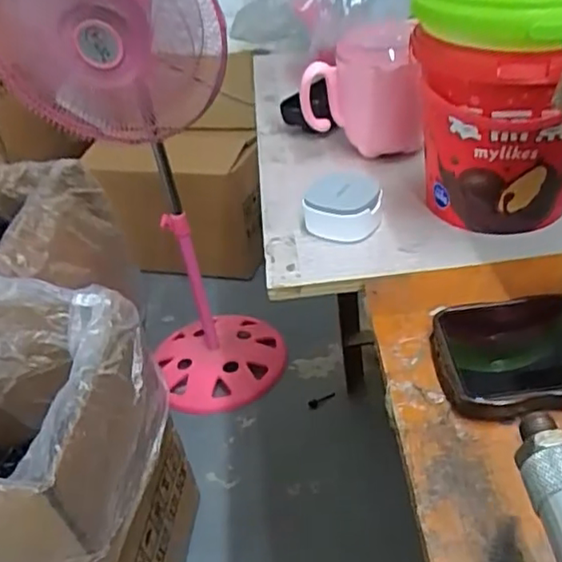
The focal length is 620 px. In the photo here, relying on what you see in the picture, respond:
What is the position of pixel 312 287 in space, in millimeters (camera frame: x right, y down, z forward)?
(22, 5, 428)

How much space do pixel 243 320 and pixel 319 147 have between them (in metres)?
0.924

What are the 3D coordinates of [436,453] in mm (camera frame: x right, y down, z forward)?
(75, 84, 293)

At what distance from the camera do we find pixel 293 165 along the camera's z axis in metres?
0.561

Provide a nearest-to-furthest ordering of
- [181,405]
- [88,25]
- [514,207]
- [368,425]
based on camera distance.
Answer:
[514,207] < [88,25] < [368,425] < [181,405]

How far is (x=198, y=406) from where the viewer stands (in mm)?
1336

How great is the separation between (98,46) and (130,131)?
13.6 centimetres

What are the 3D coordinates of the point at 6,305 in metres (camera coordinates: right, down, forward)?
(-0.359, 0.036, 0.872)

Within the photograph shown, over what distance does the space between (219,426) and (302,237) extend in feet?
2.958

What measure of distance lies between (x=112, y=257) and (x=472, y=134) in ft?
3.105

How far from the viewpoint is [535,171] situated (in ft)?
1.339

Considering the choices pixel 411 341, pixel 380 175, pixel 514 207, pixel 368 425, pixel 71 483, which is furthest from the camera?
pixel 368 425

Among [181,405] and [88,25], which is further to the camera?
[181,405]

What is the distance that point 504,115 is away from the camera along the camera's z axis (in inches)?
15.10

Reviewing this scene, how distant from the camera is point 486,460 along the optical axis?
0.937ft

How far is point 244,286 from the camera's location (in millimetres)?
1707

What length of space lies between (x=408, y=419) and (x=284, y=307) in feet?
4.289

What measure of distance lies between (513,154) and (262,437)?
96.6cm

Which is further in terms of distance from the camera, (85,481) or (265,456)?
(265,456)

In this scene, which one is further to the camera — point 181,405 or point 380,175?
point 181,405

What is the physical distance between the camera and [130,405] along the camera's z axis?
2.617 ft

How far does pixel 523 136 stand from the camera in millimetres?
391

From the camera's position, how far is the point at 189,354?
1.403 meters
